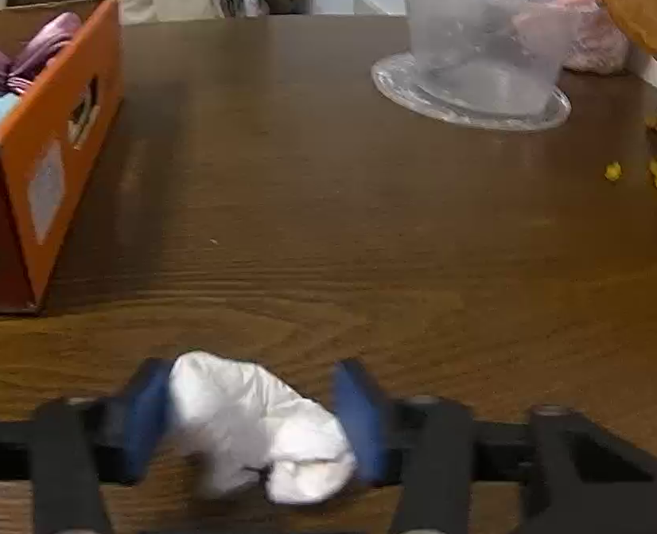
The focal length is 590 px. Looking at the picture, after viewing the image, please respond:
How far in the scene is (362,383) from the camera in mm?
116

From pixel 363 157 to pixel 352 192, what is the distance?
4.0 cm

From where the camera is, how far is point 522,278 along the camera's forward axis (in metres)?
0.240

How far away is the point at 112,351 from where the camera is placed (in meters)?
0.194

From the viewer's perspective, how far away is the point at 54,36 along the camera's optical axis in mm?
304

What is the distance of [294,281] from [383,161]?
111mm

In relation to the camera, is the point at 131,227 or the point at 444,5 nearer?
the point at 131,227

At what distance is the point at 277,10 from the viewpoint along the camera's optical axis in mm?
1891

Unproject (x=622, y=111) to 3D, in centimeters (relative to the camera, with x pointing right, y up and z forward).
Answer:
(23.0, 11.5, 40.6)

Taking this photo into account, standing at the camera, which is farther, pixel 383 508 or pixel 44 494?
pixel 383 508

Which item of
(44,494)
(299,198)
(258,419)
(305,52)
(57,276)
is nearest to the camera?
(44,494)

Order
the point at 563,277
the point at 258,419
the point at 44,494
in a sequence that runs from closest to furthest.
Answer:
the point at 44,494, the point at 258,419, the point at 563,277

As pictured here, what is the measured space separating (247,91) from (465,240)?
0.200m

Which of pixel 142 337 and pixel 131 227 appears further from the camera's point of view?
pixel 131 227

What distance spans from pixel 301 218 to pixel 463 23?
0.569 feet

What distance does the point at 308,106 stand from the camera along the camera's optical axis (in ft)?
1.203

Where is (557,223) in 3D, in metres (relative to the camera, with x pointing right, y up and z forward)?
(0.113, 0.020, 0.274)

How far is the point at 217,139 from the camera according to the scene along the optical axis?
323mm

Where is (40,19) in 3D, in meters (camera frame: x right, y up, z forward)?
(-0.185, 0.161, 0.329)

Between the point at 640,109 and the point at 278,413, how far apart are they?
1.359 ft

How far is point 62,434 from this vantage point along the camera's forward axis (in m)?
0.080

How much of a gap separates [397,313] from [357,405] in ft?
0.362

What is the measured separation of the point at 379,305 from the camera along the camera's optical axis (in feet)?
0.729
